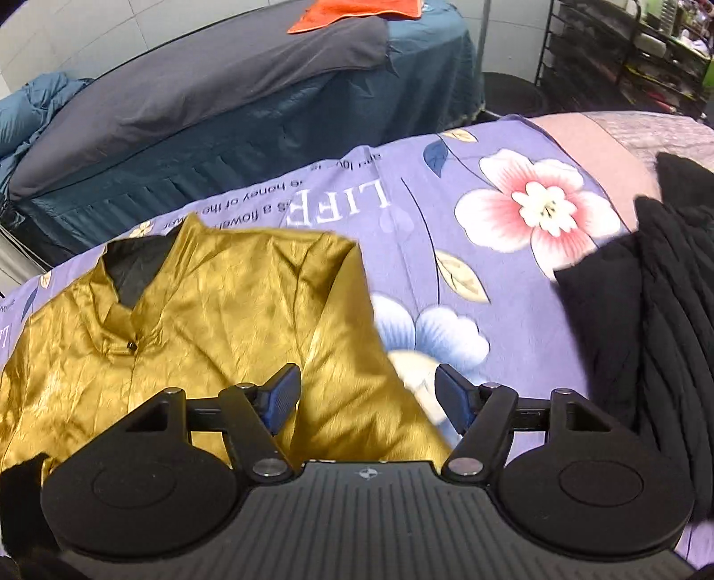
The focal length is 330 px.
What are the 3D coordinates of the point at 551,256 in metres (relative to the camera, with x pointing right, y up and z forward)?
(0.160, 0.031, 0.252)

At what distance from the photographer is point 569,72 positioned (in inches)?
28.63

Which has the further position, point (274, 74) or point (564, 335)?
point (274, 74)

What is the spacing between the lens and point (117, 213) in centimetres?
78.2

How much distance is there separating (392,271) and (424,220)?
59mm

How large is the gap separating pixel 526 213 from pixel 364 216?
151 mm

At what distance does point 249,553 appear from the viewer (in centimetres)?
3.5

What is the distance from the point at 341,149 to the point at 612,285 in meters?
0.58

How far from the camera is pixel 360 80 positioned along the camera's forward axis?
0.50 metres

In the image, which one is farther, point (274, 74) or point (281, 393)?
point (274, 74)

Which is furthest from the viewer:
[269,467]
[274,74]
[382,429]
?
[274,74]

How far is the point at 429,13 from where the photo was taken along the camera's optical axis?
47.3 centimetres

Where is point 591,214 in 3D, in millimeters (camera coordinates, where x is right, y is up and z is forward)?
(218, 76, 260)

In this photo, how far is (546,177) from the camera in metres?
0.29

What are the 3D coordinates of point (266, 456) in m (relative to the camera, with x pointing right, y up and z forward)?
(-0.021, -0.034, 0.060)

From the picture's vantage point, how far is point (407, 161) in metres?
0.33

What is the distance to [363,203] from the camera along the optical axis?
0.991ft

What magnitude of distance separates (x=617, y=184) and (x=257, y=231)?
36.4cm

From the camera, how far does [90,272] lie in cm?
26.7

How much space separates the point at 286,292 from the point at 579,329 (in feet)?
0.72

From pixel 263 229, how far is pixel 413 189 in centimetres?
14.6

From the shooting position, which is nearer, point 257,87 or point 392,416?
point 392,416

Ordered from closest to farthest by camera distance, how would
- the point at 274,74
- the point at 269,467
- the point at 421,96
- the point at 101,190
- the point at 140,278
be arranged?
the point at 269,467
the point at 140,278
the point at 274,74
the point at 421,96
the point at 101,190
